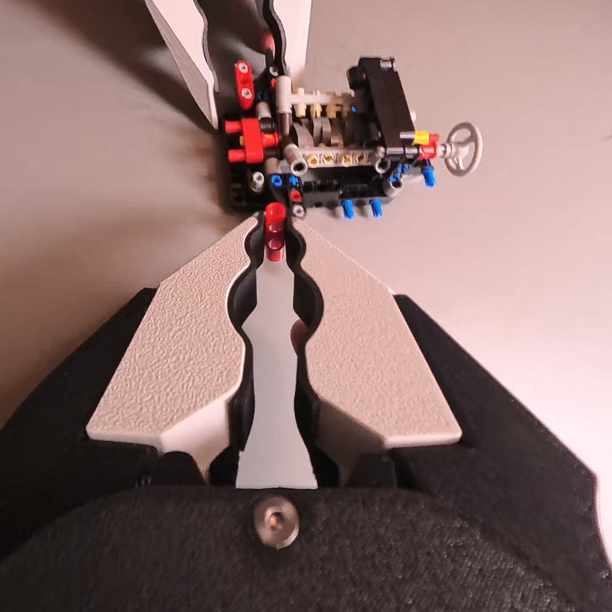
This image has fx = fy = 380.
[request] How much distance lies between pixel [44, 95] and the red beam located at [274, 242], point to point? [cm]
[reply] It comes to 15.6 cm.
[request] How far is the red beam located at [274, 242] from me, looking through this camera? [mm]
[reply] It's roughly 140 mm from the lens.
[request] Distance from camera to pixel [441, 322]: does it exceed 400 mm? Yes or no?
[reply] no
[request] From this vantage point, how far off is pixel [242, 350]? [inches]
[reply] The depth is 3.2 in.
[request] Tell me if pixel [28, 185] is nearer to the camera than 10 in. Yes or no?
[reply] yes
